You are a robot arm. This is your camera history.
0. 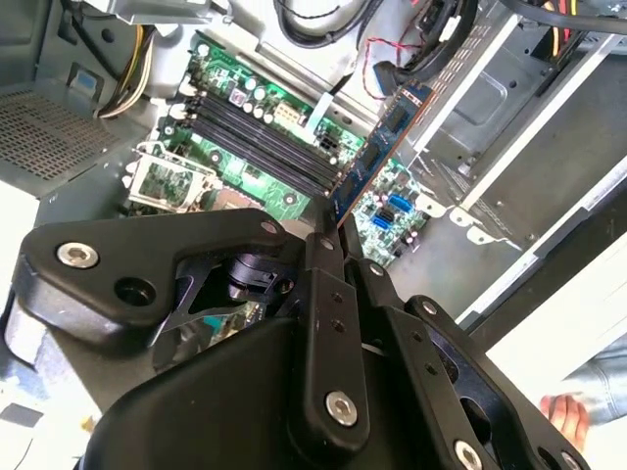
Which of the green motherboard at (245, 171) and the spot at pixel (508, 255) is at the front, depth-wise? the spot at pixel (508, 255)
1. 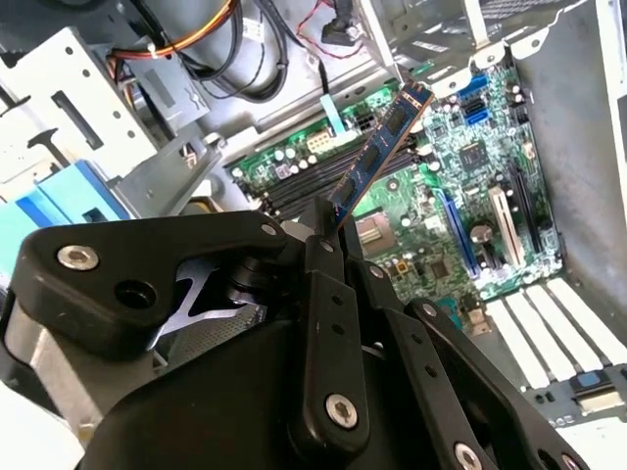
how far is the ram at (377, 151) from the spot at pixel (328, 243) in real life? 4.1 cm
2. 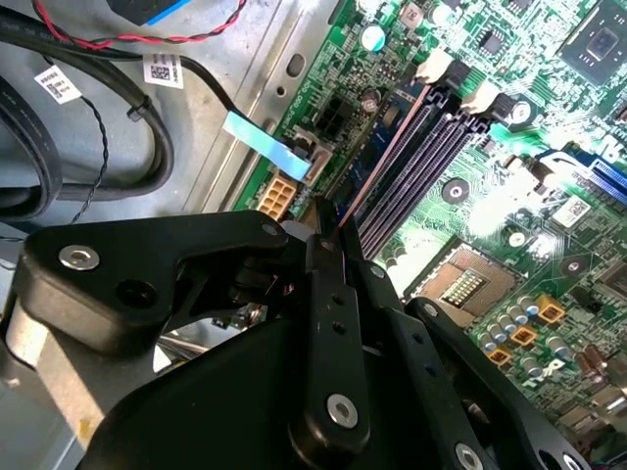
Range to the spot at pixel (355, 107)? 15.2 cm
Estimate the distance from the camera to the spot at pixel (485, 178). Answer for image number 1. 34.1 cm
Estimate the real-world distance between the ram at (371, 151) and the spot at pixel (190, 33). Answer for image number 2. 8.6 cm
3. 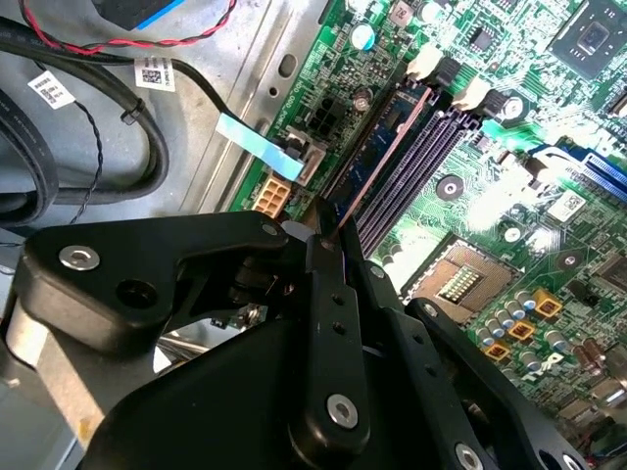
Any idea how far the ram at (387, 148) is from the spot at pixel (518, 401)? 8.9 cm
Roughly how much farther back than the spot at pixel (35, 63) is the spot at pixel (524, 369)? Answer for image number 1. 15.8 cm
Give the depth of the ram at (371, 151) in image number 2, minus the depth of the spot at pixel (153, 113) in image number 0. -18.0 cm
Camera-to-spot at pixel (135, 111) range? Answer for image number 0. 32.9 cm
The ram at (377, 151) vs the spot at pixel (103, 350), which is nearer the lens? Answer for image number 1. the spot at pixel (103, 350)
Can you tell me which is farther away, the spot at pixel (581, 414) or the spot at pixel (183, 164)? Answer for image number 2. the spot at pixel (581, 414)
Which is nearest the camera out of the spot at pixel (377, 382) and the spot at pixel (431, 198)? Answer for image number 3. the spot at pixel (377, 382)
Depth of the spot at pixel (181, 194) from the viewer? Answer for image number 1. 25.2 cm
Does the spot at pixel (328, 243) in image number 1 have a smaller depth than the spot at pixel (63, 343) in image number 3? no
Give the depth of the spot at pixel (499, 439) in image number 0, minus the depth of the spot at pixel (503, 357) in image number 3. -13.6 cm
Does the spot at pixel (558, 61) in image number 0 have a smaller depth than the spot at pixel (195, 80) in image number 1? yes
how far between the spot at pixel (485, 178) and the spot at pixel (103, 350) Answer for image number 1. 34.1 cm
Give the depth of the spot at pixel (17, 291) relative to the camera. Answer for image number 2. 6.6 cm
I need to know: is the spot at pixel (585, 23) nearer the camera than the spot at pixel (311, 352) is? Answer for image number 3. no
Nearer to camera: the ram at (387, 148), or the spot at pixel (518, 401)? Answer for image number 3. the spot at pixel (518, 401)
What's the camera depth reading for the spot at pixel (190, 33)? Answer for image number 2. 15.3 cm
